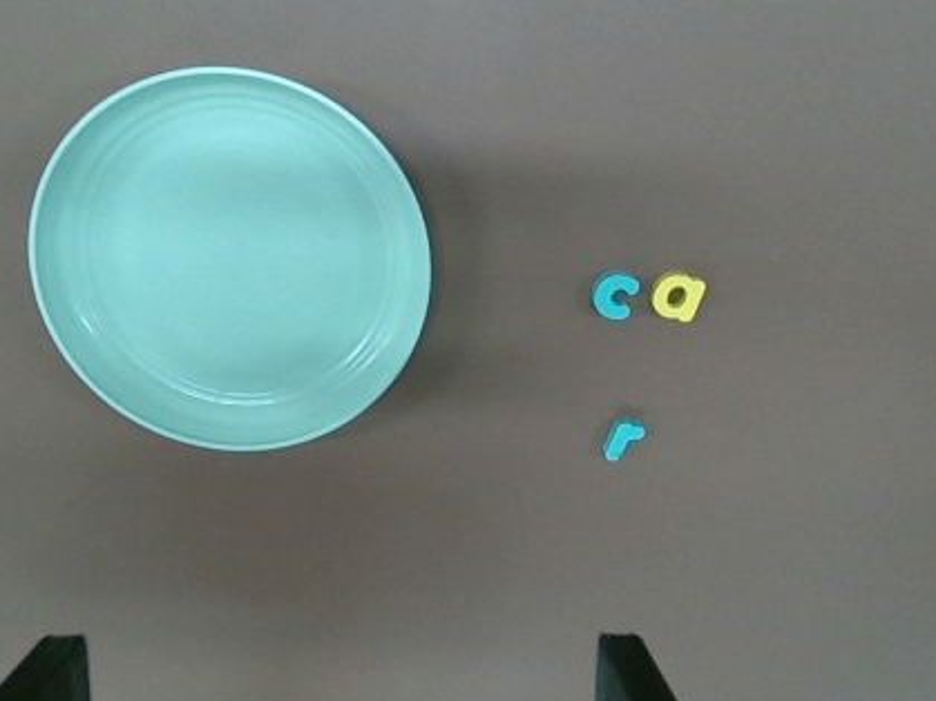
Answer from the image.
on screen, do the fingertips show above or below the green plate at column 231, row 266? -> below
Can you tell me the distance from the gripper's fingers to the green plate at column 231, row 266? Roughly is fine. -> 12 inches
